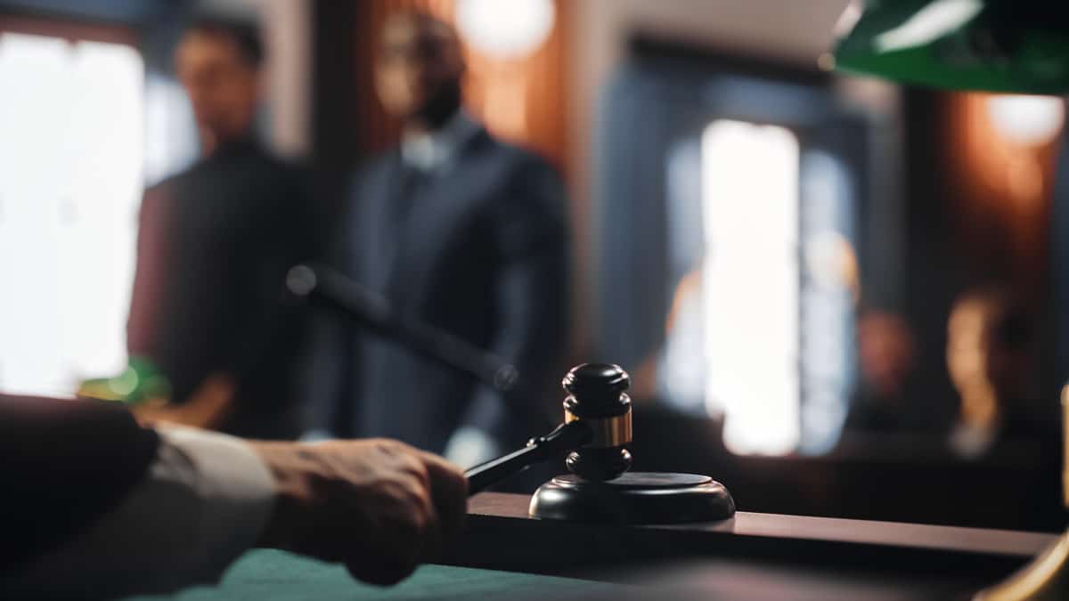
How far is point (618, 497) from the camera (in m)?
0.97
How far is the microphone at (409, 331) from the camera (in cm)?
175.6
